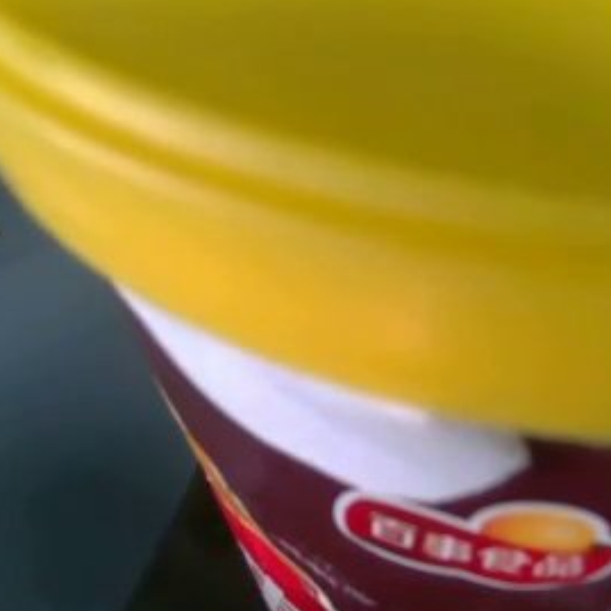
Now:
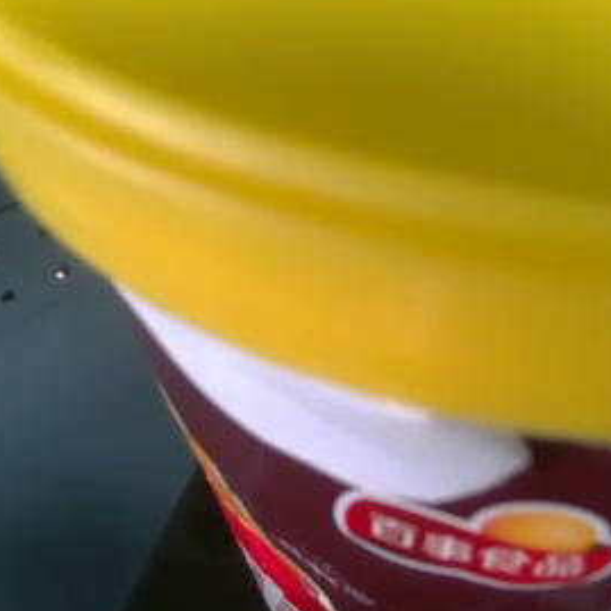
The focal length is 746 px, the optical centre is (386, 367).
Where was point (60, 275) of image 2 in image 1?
hidden
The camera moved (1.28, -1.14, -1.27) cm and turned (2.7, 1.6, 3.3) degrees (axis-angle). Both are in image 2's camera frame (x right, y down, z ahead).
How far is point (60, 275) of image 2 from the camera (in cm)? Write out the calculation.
Same point in image 1: hidden, so can't triangulate
Depth ≈ 30.2 cm
